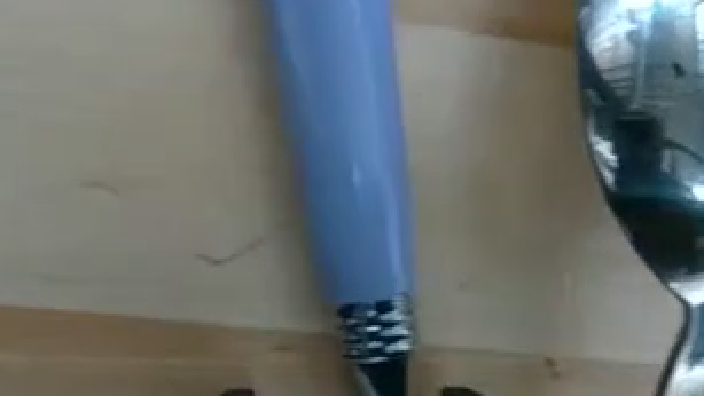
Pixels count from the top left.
If you stretched a string from the surface at x=615, y=19 straight to the surface at x=361, y=94, how long would it be?
A: 6.1 centimetres B: 12.3 centimetres C: 3.0 centimetres

C

Camera-to-surface at x=579, y=291 range?
A: 29.3 centimetres B: 17.7 centimetres C: 6.4 centimetres D: 10.7 centimetres

D

I need the actual distance from the surface at x=191, y=74 to the surface at x=512, y=143, not the on-screen one.
A: 0.5 centimetres B: 1.1 centimetres C: 4.2 centimetres D: 2.1 centimetres

C

